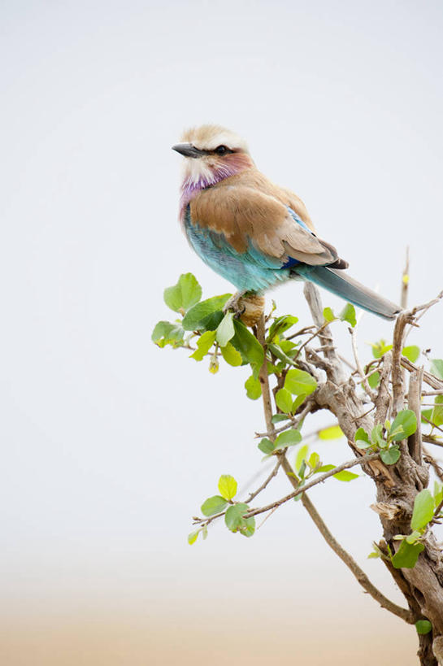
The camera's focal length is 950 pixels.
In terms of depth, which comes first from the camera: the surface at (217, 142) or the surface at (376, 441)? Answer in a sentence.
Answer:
Weighing the surface at (217, 142) against the surface at (376, 441) for camera distance, the nearer is the surface at (376, 441).
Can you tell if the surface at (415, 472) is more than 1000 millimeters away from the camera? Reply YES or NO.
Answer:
NO
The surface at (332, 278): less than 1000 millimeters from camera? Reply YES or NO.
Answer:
YES
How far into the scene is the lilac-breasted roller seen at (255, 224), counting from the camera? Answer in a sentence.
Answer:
From where the picture was taken, the lilac-breasted roller seen at (255, 224) is about 892 millimeters away.
